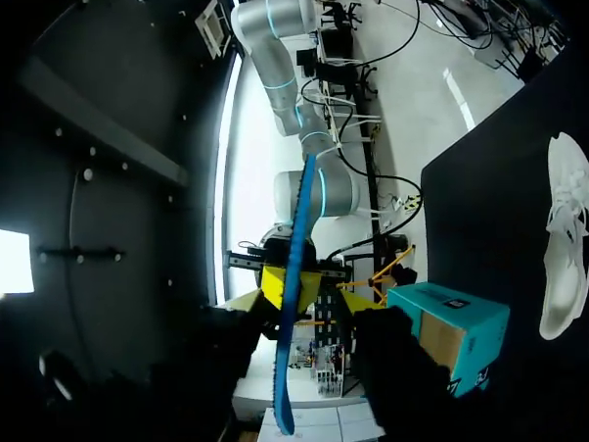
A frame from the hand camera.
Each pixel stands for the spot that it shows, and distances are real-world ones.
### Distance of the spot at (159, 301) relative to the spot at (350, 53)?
19 feet or so.

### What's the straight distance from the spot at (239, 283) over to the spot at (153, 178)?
~7 feet

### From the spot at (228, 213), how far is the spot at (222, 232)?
Looks like 1 foot.

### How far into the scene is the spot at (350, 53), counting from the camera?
I'd say 10 feet.

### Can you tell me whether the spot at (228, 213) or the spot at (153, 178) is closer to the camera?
Pretty sure it's the spot at (153, 178).

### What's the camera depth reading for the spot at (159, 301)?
Around 8 feet.

